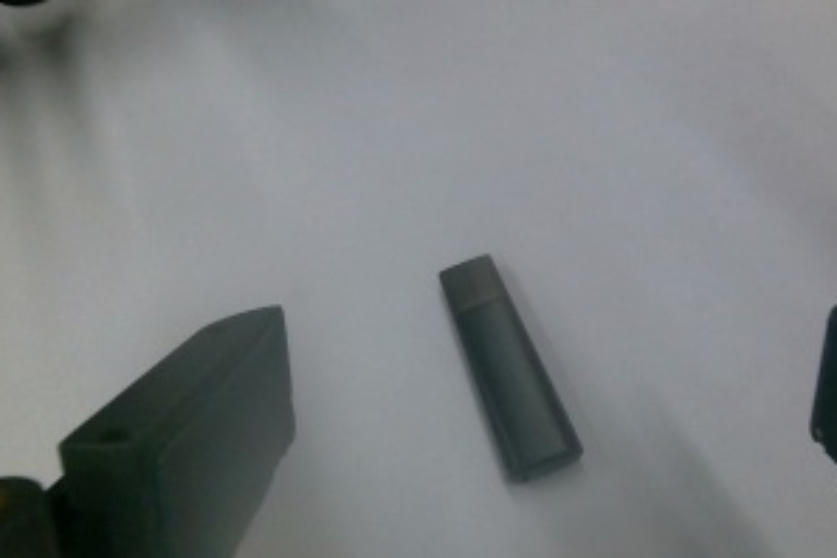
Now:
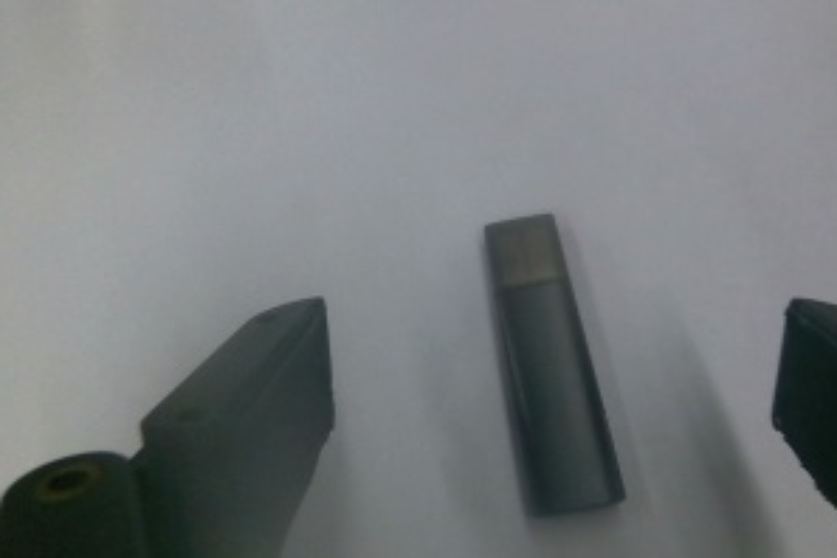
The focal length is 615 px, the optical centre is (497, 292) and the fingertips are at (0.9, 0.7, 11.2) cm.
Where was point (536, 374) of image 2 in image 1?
[491, 366]
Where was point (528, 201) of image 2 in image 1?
[471, 251]
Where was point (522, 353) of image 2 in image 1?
[479, 355]
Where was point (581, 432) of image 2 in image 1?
[535, 403]
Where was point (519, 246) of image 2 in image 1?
[466, 281]
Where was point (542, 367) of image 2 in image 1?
[497, 362]
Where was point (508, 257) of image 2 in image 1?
[459, 291]
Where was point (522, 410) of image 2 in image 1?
[487, 398]
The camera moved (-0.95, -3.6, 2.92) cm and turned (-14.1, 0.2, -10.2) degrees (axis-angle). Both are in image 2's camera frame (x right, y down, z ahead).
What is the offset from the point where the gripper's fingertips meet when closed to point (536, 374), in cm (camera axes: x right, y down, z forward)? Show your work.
In image 1: (491, 366)
Lens distortion: small
Corrected for the turn = (491, 366) rotated by (14.1, -0.2, 10.2) degrees = (489, 212)
Disparity in y = 212 - 374 = -162 px
Pixels from centre = 212 - 292 = -80 px
Depth = (focal length * move down - pixels from centre * move ahead) / disparity = (615 * (-3.6) - (-80) * 2.92) / (-162) = (-2214 - (-233.6)) / (-162) = -1980.4 / (-162) = 12.2 cm
Right of the camera = (x - centre x) * depth / focal length = (536 - 497) * 12.2 / 615 = 0.8 cm
Down from the camera = (y - centre y) * depth / focal length = (374 - 292) * 12.2 / 615 = 1.6 cm
From the fingertips = (right, down, depth) - fingertips = (0.8, 1.6, 12.2) - (0.9, 0.7, 11.2) = (-0.1, 0.9, 1.0) cm
If I closed now, would that point be between the fingertips? maybe
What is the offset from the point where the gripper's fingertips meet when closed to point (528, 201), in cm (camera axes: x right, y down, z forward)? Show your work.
In image 1: (471, 251)
Lens distortion: small
Corrected for the turn = (471, 251) rotated by (14.1, -0.2, 10.2) degrees = (490, 90)
Disparity in y = 90 - 201 = -111 px
Pixels from centre = 90 - 292 = -202 px
Depth = (focal length * move down - pixels from centre * move ahead) / disparity = (615 * (-3.6) - (-202) * 2.92) / (-111) = (-2214 - (-589.84)) / (-111) = -1624.16 / (-111) = 14.6 cm
Right of the camera = (x - centre x) * depth / focal length = (528 - 497) * 14.6 / 615 = 0.7 cm
Down from the camera = (y - centre y) * depth / focal length = (201 - 292) * 14.6 / 615 = -2.2 cm
From the fingertips = (right, down, depth) - fingertips = (0.7, -2.2, 14.6) - (0.9, 0.7, 11.2) = (-0.2, -2.9, 3.4) cm
If I closed now, would that point be between the fingertips? no
